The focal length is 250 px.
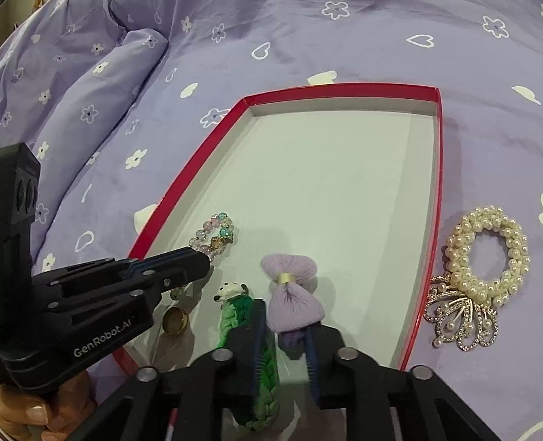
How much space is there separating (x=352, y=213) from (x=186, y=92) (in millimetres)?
375

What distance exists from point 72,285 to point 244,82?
0.322 m

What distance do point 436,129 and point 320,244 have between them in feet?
0.456

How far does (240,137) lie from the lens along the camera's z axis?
26.1cm

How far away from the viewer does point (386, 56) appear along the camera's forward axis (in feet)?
0.736

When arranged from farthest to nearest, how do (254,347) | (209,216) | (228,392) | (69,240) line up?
(69,240) → (209,216) → (254,347) → (228,392)

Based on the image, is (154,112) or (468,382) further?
(154,112)

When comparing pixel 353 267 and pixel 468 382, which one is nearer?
pixel 468 382

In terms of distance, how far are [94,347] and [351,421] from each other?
3.88 inches

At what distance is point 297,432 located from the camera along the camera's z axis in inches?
3.60

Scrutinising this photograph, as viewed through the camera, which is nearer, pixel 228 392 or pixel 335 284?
pixel 228 392

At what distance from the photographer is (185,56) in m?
0.447

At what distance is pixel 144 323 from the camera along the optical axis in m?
0.100

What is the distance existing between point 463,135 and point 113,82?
660mm

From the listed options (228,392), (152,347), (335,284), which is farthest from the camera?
(152,347)

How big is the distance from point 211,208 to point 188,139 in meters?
0.135

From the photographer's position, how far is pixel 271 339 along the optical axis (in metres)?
0.122

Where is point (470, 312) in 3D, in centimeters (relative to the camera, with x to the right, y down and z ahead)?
(10.0, 4.4, 8.9)

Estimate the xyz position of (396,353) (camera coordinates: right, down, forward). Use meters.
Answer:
(0.060, 0.063, 0.097)

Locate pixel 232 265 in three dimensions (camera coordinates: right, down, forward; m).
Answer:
(-0.028, 0.031, 0.171)

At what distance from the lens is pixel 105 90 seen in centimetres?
43.3

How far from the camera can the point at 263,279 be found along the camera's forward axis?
0.507 ft

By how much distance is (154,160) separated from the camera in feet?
1.005
